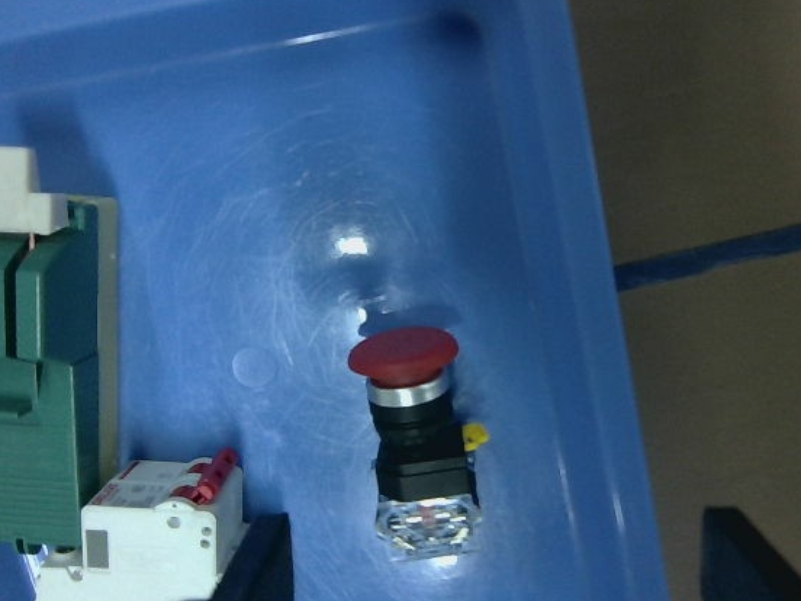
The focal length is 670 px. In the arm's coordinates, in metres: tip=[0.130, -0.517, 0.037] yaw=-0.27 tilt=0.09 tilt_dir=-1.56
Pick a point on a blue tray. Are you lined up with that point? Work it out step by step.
Blue tray: at (333, 150)
Where the gripper would land: (474, 436)
Offset right in the picture ~ -0.042 m
Offset up in the picture ~ 0.089 m
Picture right, in the arm's axes = (cos(yaw), sin(yaw)) = (cos(-0.27), sin(-0.27)) = (0.964, -0.267)
Picture up, in the arm's axes = (-sin(yaw), cos(yaw)) = (0.267, 0.964)
Move = offset right * picture right + offset up * picture up = -0.042 * (0.964, -0.267) + 0.089 * (0.267, 0.964) = (-0.017, 0.097) m
Target = tip + move = (0.130, -0.517) + (-0.017, 0.097) = (0.113, -0.420) m
Length of the move = sqrt((-0.017)**2 + 0.097**2) = 0.098 m
Lined up (within 0.02 m)? 0.098 >= 0.02, so no
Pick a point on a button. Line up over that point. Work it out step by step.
Button: at (414, 434)
Where the gripper would land: (474, 436)
Offset right in the picture ~ -0.018 m
Offset up in the picture ~ 0.006 m
Picture right, in the arm's axes = (cos(yaw), sin(yaw)) = (cos(-0.27), sin(-0.27)) = (0.964, -0.267)
Picture up, in the arm's axes = (-sin(yaw), cos(yaw)) = (0.267, 0.964)
Move = offset right * picture right + offset up * picture up = -0.018 * (0.964, -0.267) + 0.006 * (0.267, 0.964) = (-0.016, 0.011) m
Target = tip + move = (0.130, -0.517) + (-0.016, 0.011) = (0.114, -0.506) m
Length of the move = sqrt((-0.016)**2 + 0.011**2) = 0.019 m
Lined up already (within 0.02 m)? 0.019 < 0.02, so yes
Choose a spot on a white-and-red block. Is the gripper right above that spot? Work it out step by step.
White-and-red block: at (145, 533)
Where the gripper would land: (474, 436)
Offset right in the picture ~ -0.096 m
Offset up in the picture ~ -0.019 m
Picture right, in the arm's axes = (cos(yaw), sin(yaw)) = (cos(-0.27), sin(-0.27)) = (0.964, -0.267)
Picture up, in the arm's axes = (-sin(yaw), cos(yaw)) = (0.267, 0.964)
Move = offset right * picture right + offset up * picture up = -0.096 * (0.964, -0.267) + (-0.019) * (0.267, 0.964) = (-0.098, 0.007) m
Target = tip + move = (0.130, -0.517) + (-0.098, 0.007) = (0.032, -0.510) m
Length of the move = sqrt((-0.098)**2 + 0.007**2) = 0.098 m
Lined up (within 0.02 m)? 0.098 >= 0.02, so no
